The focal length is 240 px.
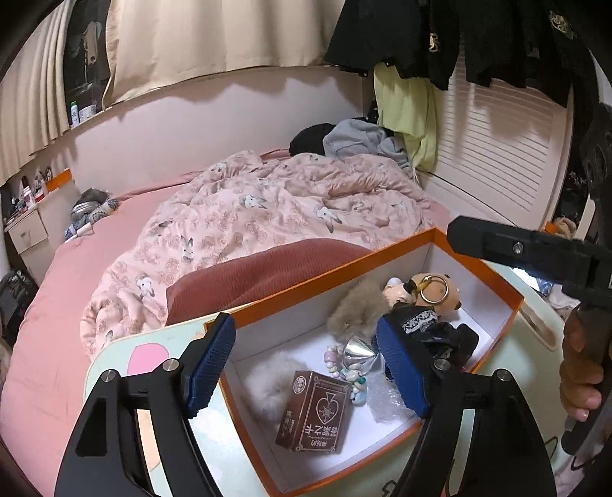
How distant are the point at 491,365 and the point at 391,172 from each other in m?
0.819

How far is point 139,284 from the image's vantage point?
17.10 inches

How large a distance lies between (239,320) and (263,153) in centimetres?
112.2

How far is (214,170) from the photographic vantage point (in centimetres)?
83.0

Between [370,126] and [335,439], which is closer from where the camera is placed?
[335,439]

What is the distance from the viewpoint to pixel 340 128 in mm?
996

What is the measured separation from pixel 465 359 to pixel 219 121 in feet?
3.990

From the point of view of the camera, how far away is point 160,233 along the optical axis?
0.537 m

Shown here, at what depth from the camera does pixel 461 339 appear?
14.6 centimetres

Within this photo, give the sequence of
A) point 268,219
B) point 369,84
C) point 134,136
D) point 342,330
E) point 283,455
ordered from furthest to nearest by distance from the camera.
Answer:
point 369,84, point 134,136, point 268,219, point 342,330, point 283,455

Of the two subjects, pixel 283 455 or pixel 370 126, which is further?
pixel 370 126

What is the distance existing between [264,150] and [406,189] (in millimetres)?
725

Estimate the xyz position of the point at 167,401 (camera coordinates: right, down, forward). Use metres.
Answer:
(-0.043, 0.042, 0.056)

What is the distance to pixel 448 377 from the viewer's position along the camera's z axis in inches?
2.54

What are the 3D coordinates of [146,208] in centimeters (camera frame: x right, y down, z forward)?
(-65.8, -23.8, 79.2)

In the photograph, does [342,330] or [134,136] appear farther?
[134,136]

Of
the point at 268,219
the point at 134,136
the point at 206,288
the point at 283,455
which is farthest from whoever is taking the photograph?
the point at 134,136

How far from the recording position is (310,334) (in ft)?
0.647

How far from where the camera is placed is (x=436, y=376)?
2.65 inches

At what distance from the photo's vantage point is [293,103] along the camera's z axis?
99.5 cm

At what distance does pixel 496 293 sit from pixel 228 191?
55.6 centimetres

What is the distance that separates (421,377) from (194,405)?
0.077 m

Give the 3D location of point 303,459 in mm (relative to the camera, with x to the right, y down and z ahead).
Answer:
(-2, 130, 120)
